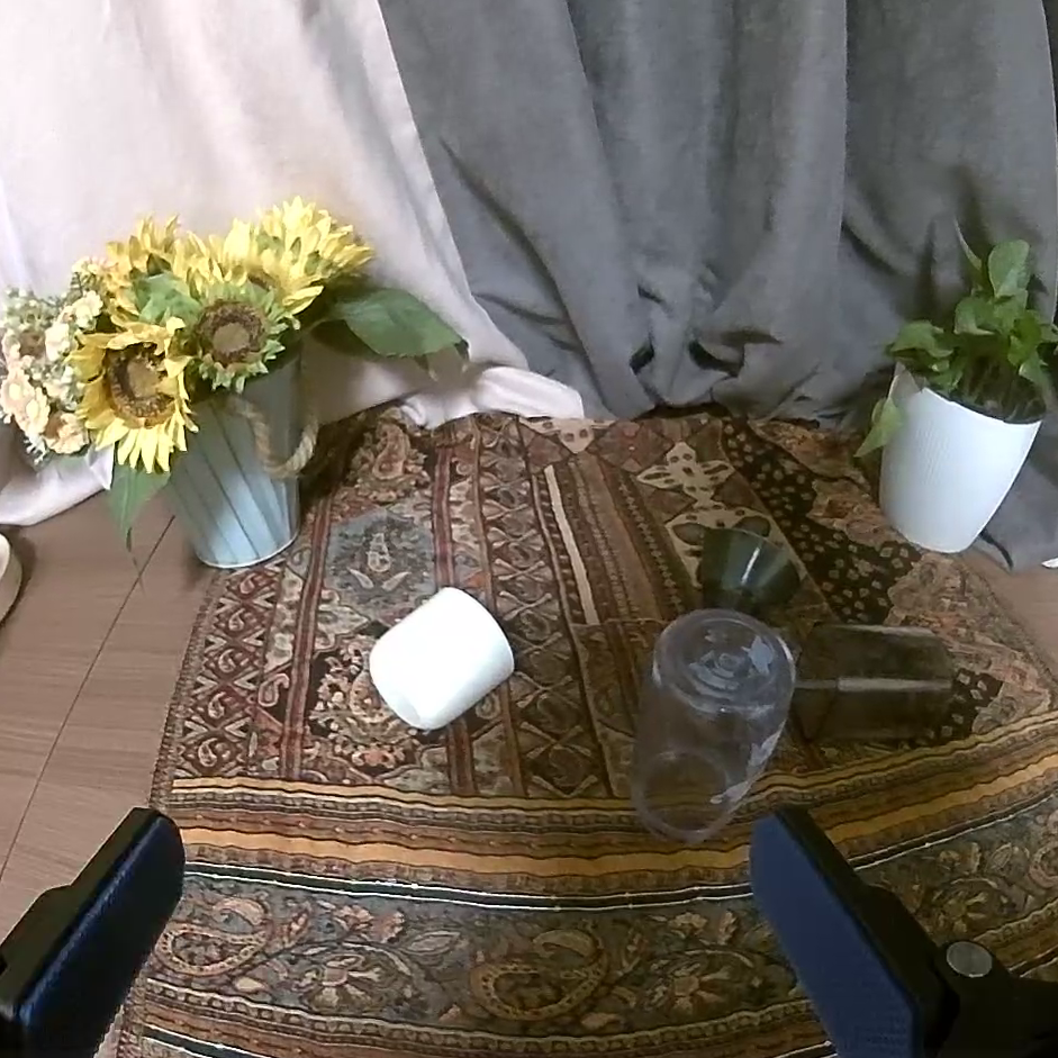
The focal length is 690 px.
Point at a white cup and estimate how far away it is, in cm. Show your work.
Pixel: (440, 657)
Opposite edges: (385, 703), (494, 619)
Size in the image = sqrt((494 - 385)^2 + (703 - 619)^2) = 138 px
Actual size: about 7.9 cm
Distance = focal length * actual size / size in the image = 690 * 7.9 / 138 = 39.5 cm
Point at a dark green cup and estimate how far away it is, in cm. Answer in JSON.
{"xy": [744, 564], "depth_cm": 43.5}
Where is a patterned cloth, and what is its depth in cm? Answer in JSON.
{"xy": [476, 979], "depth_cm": 30.3}
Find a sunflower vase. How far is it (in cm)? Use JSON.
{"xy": [238, 473], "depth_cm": 47.7}
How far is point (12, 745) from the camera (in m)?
0.42
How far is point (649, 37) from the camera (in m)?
0.35
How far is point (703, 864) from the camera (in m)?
0.34
